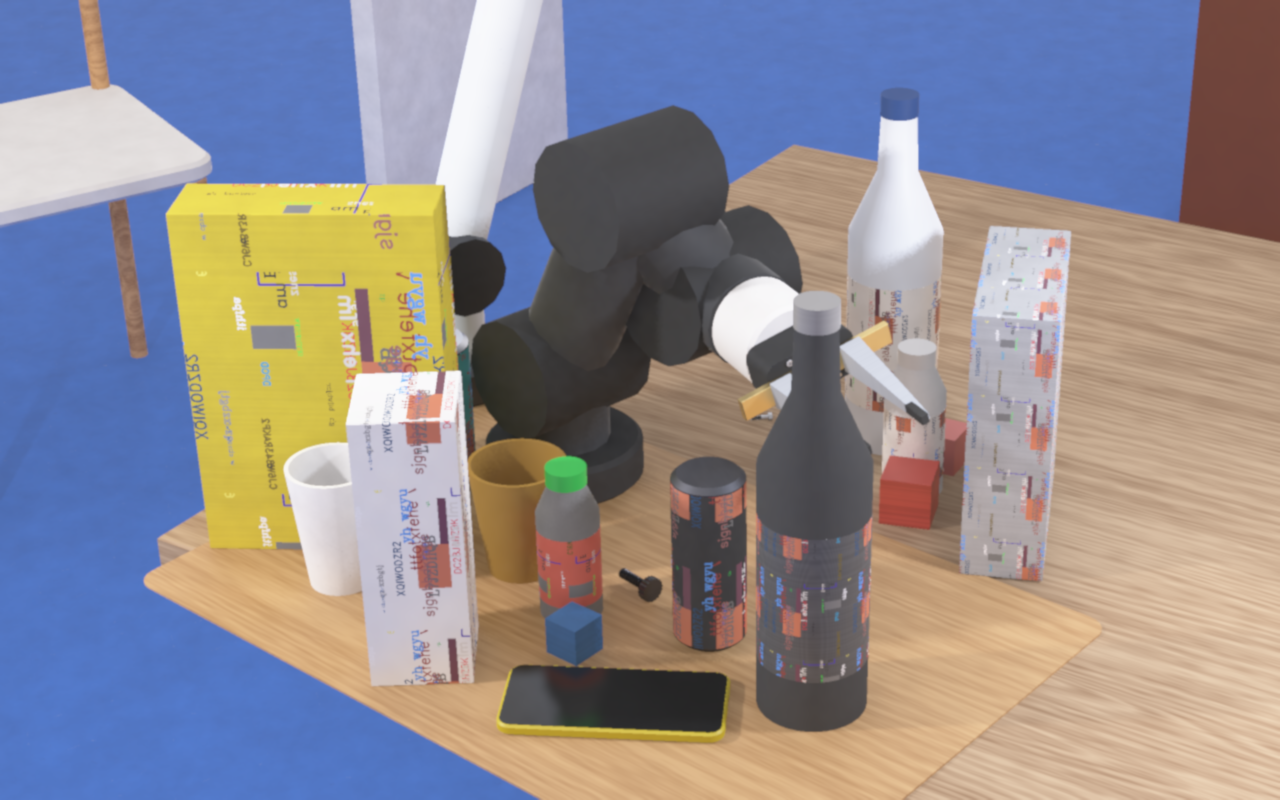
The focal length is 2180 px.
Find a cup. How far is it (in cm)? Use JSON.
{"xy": [510, 503], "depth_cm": 159.6}
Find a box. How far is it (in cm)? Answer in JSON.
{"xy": [1013, 402], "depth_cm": 156.1}
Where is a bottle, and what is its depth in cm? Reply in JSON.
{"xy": [568, 539], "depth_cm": 155.2}
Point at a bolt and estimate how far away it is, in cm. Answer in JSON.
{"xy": [644, 585], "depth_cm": 160.2}
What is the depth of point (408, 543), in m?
1.47
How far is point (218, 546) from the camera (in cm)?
169.3
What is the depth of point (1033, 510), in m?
1.60
